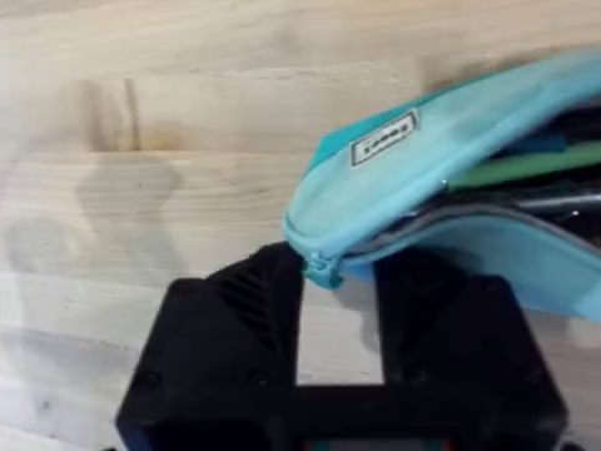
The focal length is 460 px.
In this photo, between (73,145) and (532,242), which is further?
(73,145)

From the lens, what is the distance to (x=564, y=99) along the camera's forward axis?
0.141 meters

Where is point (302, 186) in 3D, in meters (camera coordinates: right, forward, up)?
(0.001, 0.213, 0.018)

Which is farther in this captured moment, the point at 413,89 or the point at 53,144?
the point at 53,144

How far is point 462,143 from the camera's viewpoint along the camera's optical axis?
0.163 meters

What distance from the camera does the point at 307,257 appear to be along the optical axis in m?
0.183

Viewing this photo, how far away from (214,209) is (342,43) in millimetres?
125

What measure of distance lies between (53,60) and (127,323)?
0.187m

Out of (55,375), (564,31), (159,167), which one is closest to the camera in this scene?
(564,31)

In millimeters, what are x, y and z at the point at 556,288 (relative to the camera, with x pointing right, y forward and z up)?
(102, 175, -25)

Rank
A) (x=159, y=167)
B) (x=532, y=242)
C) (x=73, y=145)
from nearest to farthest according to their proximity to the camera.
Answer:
(x=532, y=242) → (x=159, y=167) → (x=73, y=145)

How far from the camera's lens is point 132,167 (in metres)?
0.309

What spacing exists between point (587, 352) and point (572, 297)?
65 mm

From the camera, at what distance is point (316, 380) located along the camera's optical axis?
0.924ft

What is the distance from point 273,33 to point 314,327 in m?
0.171

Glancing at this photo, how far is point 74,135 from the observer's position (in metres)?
0.325

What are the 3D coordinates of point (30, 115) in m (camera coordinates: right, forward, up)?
(-0.190, 0.338, 0.078)

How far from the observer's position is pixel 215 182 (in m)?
0.286

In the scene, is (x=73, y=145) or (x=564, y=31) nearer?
(x=564, y=31)

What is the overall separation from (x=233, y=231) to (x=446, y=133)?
155mm

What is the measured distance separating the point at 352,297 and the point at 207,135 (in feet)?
0.429

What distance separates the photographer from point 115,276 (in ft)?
1.087

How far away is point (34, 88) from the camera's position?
0.332 m
